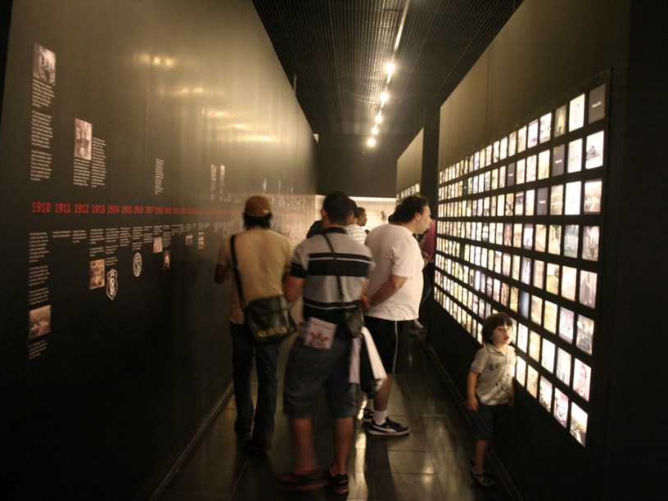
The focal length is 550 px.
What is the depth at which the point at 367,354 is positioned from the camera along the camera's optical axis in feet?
10.8

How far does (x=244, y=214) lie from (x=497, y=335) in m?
1.92

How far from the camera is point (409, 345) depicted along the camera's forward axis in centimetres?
425

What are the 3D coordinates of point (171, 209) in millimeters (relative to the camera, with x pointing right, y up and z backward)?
(-1004, 251, -3437)

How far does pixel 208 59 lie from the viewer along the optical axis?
13.5 ft

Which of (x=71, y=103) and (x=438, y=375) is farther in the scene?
(x=438, y=375)

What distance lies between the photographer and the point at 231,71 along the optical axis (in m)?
4.92

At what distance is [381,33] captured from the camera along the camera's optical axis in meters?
8.59

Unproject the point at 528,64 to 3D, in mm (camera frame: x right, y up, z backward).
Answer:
(1326, 1269, -3711)

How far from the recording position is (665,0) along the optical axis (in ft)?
7.34

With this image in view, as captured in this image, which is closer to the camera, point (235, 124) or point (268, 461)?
point (268, 461)

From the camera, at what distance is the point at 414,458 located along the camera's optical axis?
13.3 ft

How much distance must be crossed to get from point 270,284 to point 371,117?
1331cm

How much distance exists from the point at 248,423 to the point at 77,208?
2655 millimetres

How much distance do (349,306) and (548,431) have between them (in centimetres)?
130

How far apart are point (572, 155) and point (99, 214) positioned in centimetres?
231

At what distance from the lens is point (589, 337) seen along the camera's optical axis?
254cm

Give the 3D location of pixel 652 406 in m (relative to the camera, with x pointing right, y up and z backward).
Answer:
(1.38, -0.67, -2.34)

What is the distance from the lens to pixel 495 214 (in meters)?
4.46

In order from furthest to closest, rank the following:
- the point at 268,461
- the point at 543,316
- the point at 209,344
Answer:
the point at 209,344 > the point at 268,461 > the point at 543,316

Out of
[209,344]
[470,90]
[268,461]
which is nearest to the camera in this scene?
[268,461]

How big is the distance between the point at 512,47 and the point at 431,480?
319 centimetres

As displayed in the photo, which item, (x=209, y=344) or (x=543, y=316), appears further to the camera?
(x=209, y=344)
